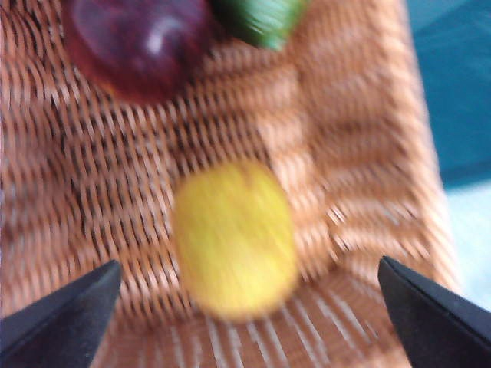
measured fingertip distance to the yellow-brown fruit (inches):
0.9
